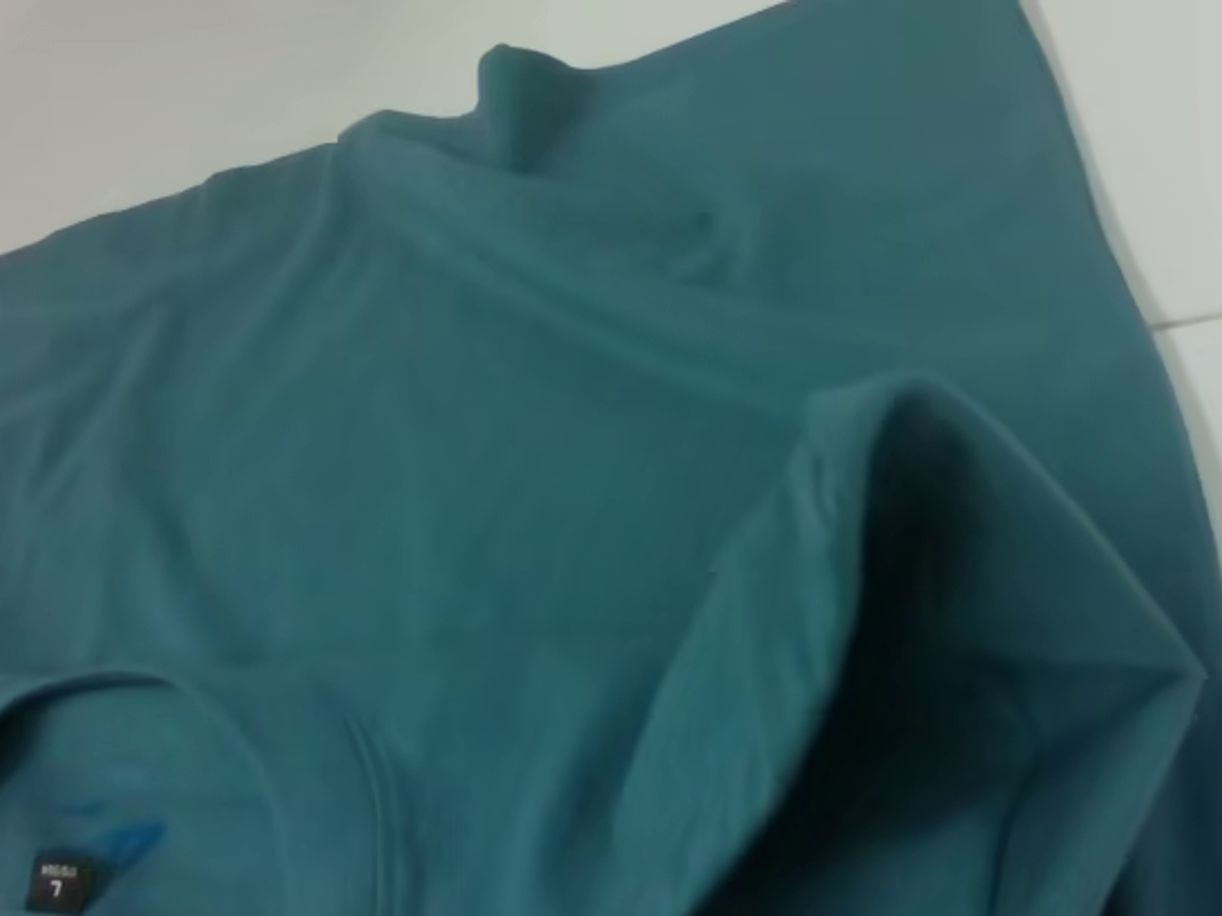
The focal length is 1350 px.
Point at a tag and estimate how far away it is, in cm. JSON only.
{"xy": [65, 881], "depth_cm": 32.6}
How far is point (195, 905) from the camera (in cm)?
30.5
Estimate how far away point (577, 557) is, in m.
0.334
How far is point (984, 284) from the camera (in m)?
0.346
